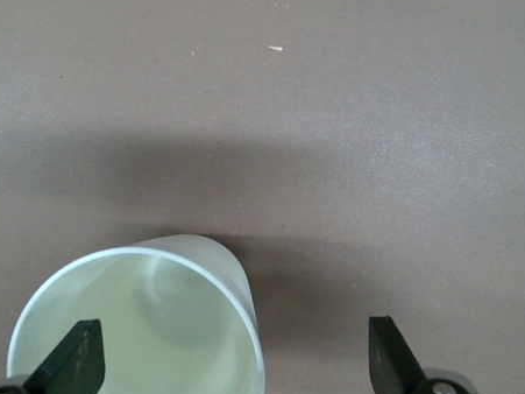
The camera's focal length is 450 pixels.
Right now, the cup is 0.057 m from the gripper tips.
